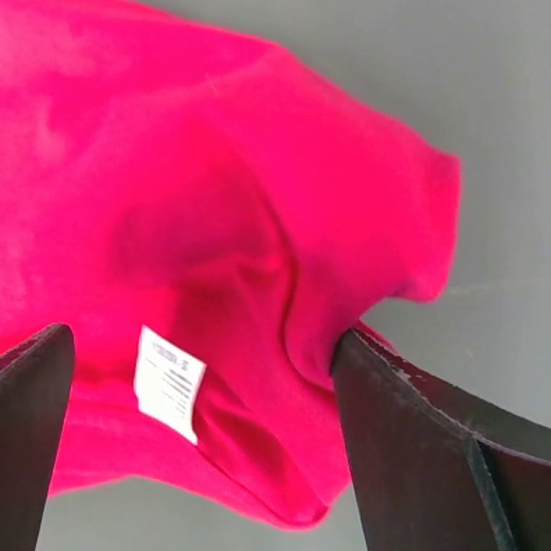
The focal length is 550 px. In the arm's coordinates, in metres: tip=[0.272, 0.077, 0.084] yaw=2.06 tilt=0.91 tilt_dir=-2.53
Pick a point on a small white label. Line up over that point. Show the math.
Small white label: pixel (169, 383)
Going straight down, the gripper lands at: (213, 325)
Gap right in the image ≈ -0.016 m
Gap up in the image ≈ -0.020 m
Image right, in the arm's axes = (cos(yaw), sin(yaw)) = (cos(2.06), sin(2.06)) = (-0.470, 0.883)
Image up, in the arm's axes = (-sin(yaw), cos(yaw)) = (-0.883, -0.470)
Move = gap right × image right + gap up × image up = -0.016 × (-0.470, 0.883) + (-0.020) × (-0.883, -0.470) = (0.025, -0.005) m
New position = tip + move = (0.272, 0.077) + (0.025, -0.005) = (0.297, 0.072) m
Length of the move = √(0.025² + (-0.005)²) = 0.025 m
Lined up already (within 0.02 m)? 0.025 ≥ 0.02, so no
